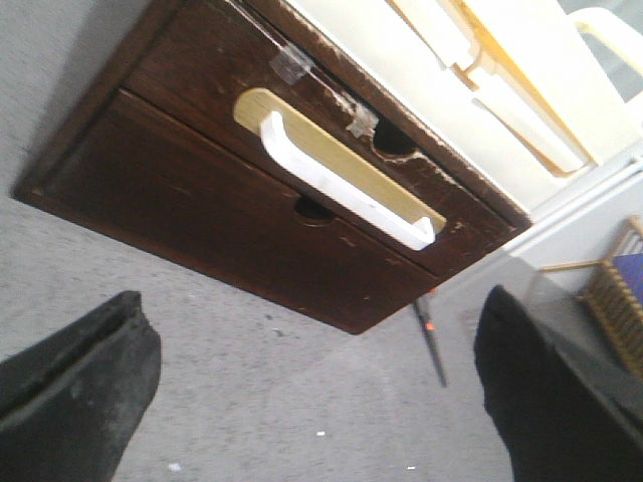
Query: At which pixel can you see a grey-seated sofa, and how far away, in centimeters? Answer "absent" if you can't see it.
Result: absent
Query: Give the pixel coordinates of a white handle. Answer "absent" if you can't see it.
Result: column 343, row 190
